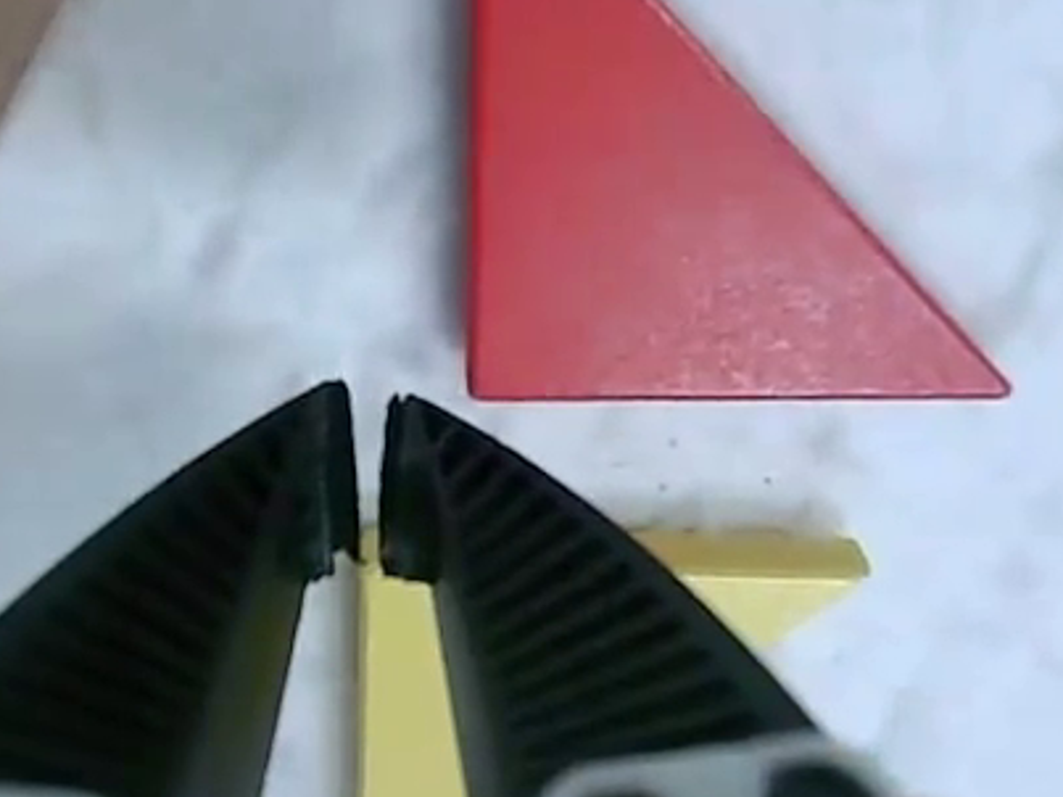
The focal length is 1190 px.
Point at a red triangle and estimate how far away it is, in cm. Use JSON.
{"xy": [658, 230], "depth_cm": 13.7}
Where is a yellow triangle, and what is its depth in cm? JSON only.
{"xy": [739, 576], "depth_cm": 15.7}
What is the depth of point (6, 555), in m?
0.166
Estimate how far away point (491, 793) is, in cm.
8.7
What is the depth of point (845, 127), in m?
0.141
